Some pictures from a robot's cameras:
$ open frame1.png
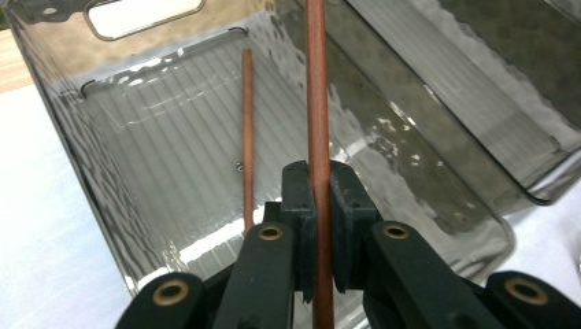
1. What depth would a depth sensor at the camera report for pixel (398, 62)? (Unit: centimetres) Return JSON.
{"value_cm": 18.2}
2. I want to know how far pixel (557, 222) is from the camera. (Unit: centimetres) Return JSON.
{"value_cm": 23.1}
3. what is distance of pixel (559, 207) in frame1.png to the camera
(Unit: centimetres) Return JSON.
{"value_cm": 23.7}
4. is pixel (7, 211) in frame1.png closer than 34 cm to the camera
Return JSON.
{"value": true}
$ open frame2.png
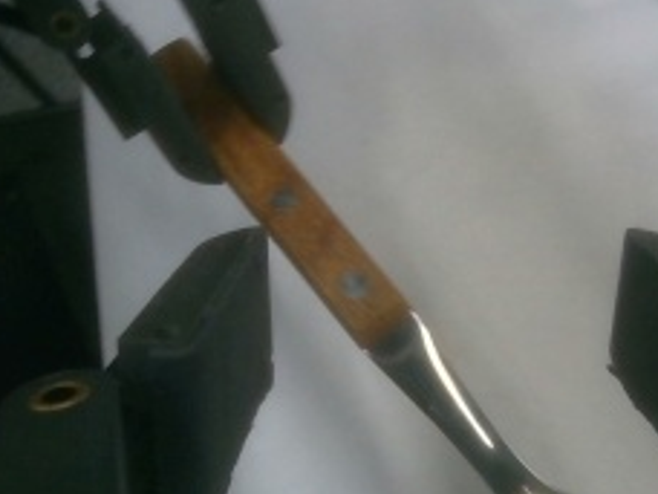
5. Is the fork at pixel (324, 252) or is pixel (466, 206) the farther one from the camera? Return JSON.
{"value": "pixel (466, 206)"}
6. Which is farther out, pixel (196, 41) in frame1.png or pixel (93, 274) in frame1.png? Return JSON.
{"value": "pixel (196, 41) in frame1.png"}
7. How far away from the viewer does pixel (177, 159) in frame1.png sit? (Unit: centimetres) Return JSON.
{"value_cm": 21.6}
